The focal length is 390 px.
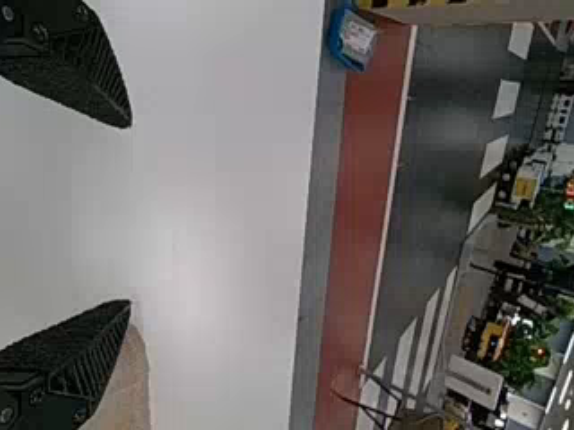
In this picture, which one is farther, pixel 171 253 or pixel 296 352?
pixel 296 352

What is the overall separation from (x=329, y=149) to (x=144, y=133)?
189.6 centimetres

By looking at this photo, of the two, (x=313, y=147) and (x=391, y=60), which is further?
(x=391, y=60)

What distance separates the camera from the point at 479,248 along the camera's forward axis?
685.3cm

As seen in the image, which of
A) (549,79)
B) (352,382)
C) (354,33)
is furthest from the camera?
(549,79)

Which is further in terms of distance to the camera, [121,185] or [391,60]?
[391,60]

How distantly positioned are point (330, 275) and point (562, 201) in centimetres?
727.1

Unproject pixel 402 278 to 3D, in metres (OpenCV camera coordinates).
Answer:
(1.151, 0.634, 3.888)

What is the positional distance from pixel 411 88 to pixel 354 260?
1.360m

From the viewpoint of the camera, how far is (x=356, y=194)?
2570 millimetres

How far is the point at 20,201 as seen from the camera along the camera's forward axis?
0.791 ft

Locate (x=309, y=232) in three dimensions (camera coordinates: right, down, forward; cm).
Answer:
(12.5, 9.5, 218.9)

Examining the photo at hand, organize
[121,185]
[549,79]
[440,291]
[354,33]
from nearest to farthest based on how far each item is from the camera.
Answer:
[121,185]
[354,33]
[440,291]
[549,79]

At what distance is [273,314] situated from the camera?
0.513m

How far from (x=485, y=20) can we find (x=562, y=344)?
11128 millimetres

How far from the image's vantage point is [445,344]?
6645mm

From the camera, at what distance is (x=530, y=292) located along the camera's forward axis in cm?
895.7

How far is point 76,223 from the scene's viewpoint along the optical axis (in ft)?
0.899

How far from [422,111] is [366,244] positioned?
4.055 feet

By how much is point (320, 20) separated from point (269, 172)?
0.181 metres

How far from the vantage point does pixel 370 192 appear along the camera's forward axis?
8.995 ft

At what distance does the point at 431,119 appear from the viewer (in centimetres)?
347.2

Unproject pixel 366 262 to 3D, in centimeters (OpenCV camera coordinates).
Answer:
(61.6, 36.8, 302.1)
